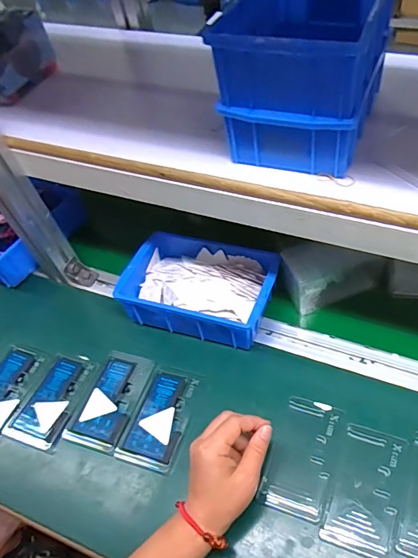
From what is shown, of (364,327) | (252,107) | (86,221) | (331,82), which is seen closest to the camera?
(331,82)

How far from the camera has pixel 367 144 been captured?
432 mm

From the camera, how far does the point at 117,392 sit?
55.3 cm

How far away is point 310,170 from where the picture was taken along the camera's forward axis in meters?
0.41

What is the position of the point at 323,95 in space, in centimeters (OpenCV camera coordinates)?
(9.6, -15.1, 35.7)

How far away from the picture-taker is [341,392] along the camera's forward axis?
50.2 cm

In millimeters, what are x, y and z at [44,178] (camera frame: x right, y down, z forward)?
(-209, -127, 588)

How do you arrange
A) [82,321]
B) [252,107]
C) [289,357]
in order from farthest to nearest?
[82,321], [289,357], [252,107]

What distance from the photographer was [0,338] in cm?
65.2

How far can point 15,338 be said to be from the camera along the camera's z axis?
65.3cm

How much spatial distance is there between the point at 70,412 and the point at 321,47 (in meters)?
0.48

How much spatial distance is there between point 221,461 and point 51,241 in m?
0.41

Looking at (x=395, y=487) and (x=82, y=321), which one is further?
(x=82, y=321)

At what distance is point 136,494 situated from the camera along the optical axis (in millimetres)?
469

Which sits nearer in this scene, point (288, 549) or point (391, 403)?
point (288, 549)

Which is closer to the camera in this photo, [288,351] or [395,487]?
[395,487]

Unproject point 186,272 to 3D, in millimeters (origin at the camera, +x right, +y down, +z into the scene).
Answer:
(-30, -7, 608)

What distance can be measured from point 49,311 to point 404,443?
537 millimetres

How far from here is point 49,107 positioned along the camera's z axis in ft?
2.08

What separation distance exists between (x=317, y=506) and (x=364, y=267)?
0.31 m

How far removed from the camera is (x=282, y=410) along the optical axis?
0.50 meters

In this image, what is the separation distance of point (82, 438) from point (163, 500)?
0.13 meters

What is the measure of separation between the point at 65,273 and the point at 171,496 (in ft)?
1.21
